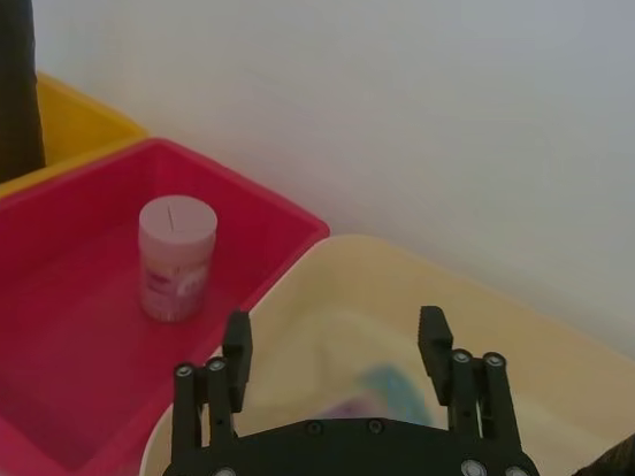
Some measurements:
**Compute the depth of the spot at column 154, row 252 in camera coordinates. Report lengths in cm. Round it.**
29 centimeters

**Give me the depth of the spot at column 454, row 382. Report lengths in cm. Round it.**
14 centimeters

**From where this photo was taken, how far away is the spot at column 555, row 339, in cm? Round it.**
33 centimeters

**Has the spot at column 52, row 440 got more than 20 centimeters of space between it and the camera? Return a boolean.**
True

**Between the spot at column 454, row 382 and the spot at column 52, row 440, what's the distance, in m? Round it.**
0.24 meters

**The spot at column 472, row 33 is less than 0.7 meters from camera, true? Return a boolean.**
True

